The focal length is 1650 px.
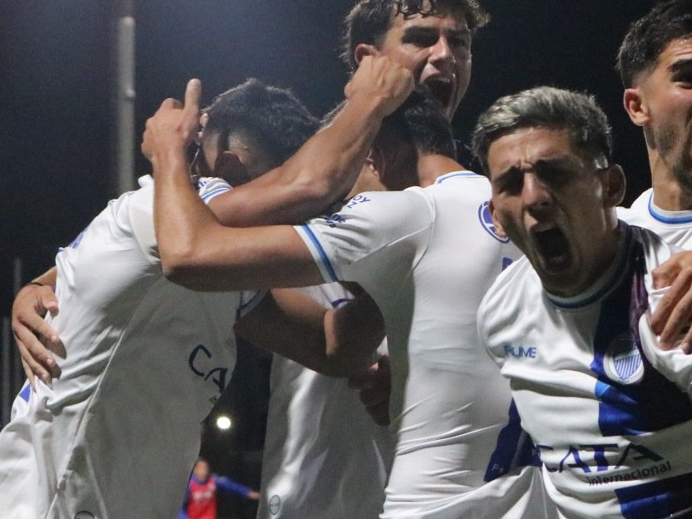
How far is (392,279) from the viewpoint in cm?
398

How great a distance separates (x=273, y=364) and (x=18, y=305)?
783 millimetres

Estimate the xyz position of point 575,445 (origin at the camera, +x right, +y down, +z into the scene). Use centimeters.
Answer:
(46, 37, 329)

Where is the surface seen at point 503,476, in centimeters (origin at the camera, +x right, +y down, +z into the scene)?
(38, 53, 399)

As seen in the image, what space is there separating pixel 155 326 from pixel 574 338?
1341 mm

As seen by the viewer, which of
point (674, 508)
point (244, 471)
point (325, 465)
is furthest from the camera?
point (244, 471)

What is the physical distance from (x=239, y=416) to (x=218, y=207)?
144 ft

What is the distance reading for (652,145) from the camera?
12.3 feet

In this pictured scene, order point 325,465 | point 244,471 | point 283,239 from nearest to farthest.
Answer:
point 283,239 → point 325,465 → point 244,471

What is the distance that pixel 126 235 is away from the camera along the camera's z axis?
167 inches

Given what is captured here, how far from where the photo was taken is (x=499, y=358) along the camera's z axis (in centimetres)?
354

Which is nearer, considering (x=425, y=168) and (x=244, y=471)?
(x=425, y=168)

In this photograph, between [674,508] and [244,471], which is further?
[244,471]

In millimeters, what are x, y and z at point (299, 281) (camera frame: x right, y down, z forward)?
(-107, 51, 3816)

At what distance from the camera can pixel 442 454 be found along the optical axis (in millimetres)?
4014

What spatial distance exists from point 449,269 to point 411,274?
0.10m

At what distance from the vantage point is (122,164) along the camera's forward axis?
955 cm

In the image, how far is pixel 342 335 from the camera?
13.9ft

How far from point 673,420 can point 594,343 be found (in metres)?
0.24

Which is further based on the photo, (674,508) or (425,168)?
(425,168)

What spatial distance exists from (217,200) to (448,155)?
691mm

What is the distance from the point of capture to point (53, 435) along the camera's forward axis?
4.32 m

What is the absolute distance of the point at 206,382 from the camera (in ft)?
14.3
